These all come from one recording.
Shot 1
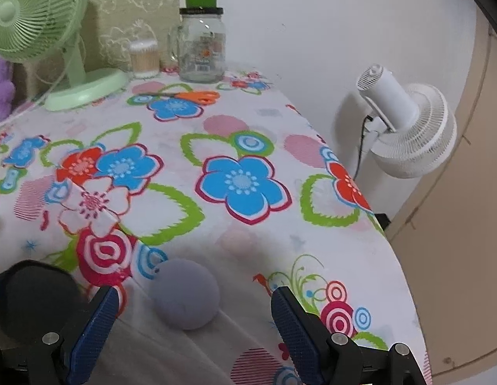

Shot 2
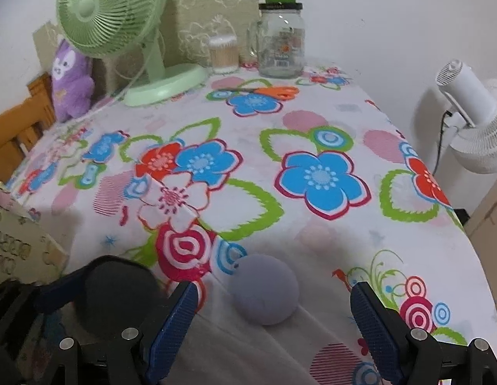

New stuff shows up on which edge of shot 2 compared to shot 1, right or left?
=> left
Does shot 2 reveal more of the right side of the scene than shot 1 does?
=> no
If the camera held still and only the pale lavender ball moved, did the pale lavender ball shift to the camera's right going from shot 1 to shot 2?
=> yes
